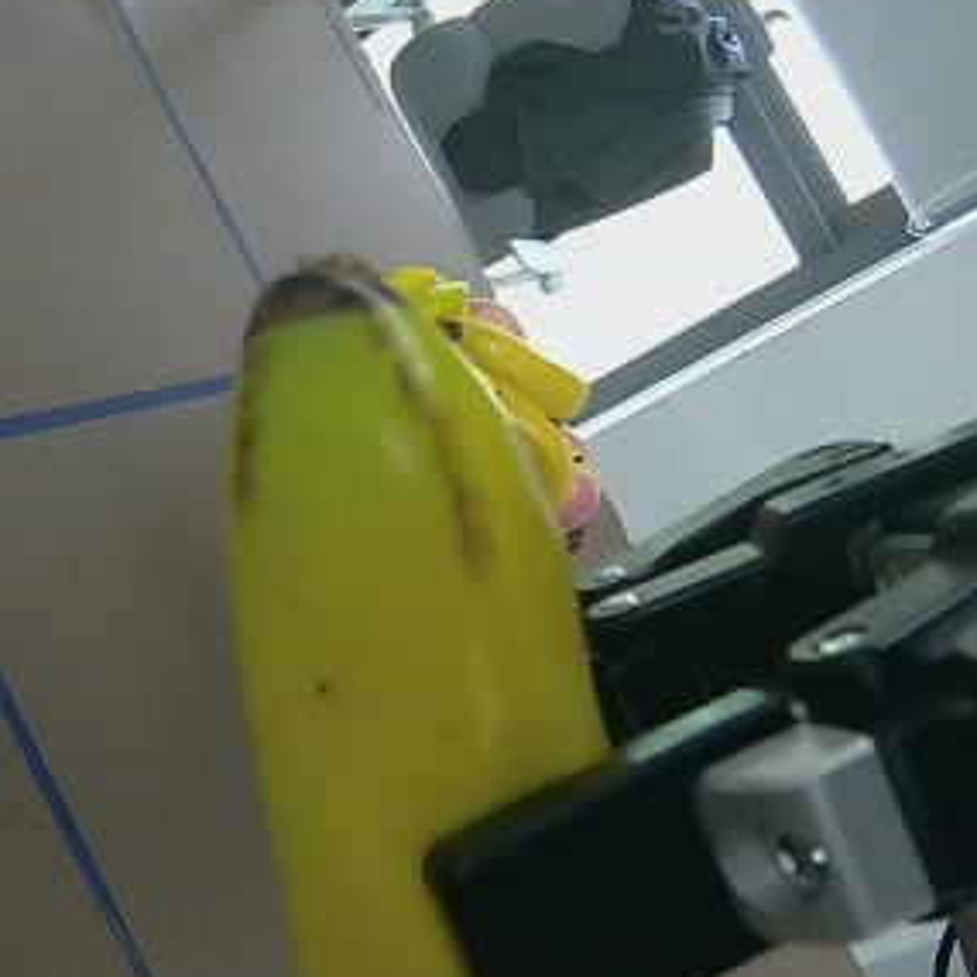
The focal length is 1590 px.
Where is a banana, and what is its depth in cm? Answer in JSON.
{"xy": [399, 567], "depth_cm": 15.2}
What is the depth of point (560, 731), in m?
0.155
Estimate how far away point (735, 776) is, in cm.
14.5
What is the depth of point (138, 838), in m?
0.698
